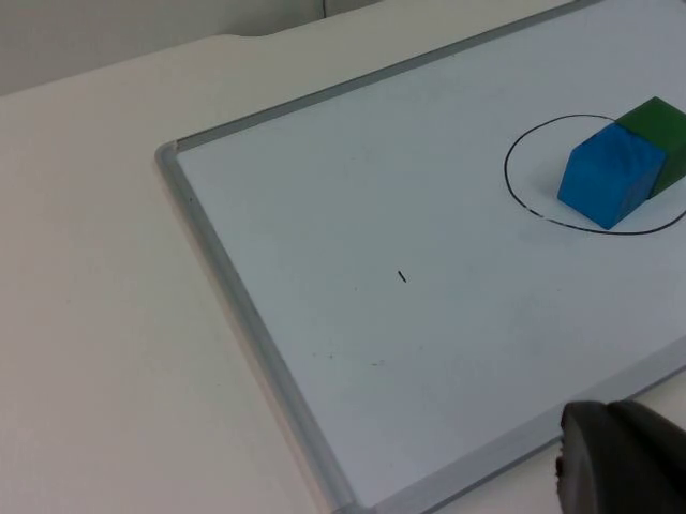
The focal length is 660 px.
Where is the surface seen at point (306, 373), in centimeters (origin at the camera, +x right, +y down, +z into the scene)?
(-2.8, 7.0, 44.0)

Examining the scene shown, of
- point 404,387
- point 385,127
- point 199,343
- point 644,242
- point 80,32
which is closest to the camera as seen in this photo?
point 404,387

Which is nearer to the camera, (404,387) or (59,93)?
(404,387)

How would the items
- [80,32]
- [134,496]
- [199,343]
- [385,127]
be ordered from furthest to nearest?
[80,32], [385,127], [199,343], [134,496]

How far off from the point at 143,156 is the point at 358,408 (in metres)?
0.319

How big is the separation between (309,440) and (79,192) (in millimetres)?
311

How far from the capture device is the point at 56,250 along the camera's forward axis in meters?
0.525

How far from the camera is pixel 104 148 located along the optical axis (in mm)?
603

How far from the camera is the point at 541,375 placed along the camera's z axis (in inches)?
16.92

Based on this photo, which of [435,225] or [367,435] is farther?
[435,225]

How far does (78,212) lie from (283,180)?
0.563 feet

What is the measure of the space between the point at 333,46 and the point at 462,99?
0.160 m

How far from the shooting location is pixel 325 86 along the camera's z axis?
64.9 centimetres

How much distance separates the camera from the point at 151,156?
59.2 centimetres

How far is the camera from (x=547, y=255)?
1.620 ft

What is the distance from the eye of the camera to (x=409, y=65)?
661 mm

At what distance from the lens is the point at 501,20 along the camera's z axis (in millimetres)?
709

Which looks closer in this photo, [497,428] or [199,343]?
[497,428]

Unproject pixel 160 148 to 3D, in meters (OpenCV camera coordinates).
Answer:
(-0.169, -0.109, 0.598)

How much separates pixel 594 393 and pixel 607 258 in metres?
0.117

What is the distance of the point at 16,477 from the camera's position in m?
0.403

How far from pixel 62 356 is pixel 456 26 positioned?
0.511 metres

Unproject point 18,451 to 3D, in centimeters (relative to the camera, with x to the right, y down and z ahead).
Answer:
(-20.5, 11.4, 41.4)
